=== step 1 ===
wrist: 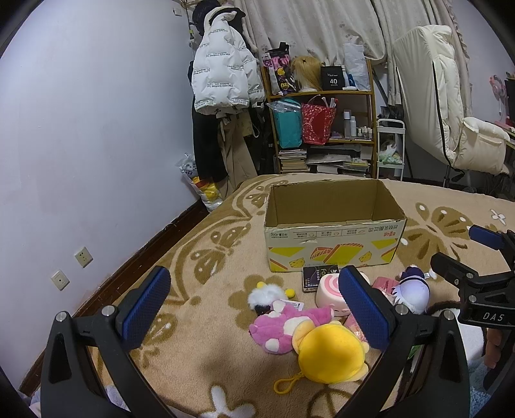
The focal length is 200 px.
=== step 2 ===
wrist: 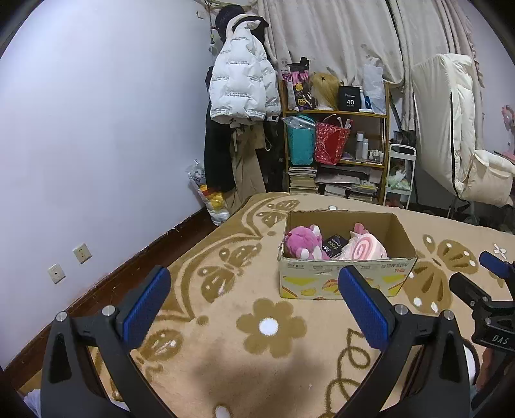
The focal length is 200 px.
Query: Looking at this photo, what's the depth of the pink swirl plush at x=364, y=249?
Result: 31 cm.
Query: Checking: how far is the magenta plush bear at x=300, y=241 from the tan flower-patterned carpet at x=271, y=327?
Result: 16 cm.
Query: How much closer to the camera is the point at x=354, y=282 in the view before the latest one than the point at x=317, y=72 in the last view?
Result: 102 cm.
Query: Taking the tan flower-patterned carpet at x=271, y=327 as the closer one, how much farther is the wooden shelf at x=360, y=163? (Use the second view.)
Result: 83 cm.
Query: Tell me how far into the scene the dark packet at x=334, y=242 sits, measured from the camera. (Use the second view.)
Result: 39 cm.
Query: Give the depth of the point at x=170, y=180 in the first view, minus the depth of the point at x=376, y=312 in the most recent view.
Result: 119 cm.
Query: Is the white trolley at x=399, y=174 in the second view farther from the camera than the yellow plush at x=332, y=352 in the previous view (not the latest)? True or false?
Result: True.
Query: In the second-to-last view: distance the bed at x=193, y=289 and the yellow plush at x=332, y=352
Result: 29 cm.
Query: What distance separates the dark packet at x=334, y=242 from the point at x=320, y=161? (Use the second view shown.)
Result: 89 cm.
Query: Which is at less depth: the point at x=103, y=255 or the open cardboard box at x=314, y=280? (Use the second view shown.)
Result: The open cardboard box at x=314, y=280.
